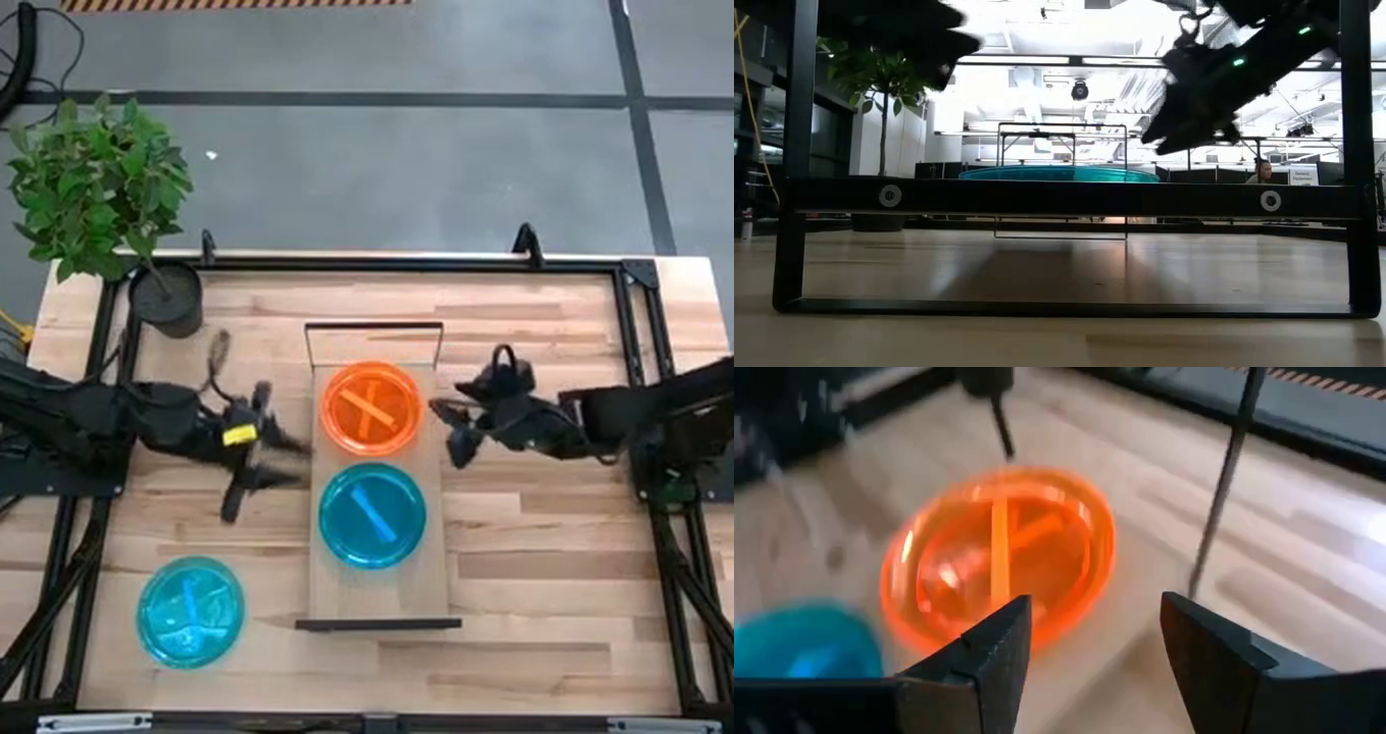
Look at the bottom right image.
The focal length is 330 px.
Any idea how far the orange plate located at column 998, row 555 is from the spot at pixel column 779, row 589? The orange plate located at column 998, row 555 and the spot at pixel column 779, row 589 are 9.5in apart.
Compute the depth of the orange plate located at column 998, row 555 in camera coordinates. From the lens, the orange plate located at column 998, row 555 is about 9.0in away.
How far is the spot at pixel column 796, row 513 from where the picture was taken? From where the picture was taken, the spot at pixel column 796, row 513 is about 15.1in away.
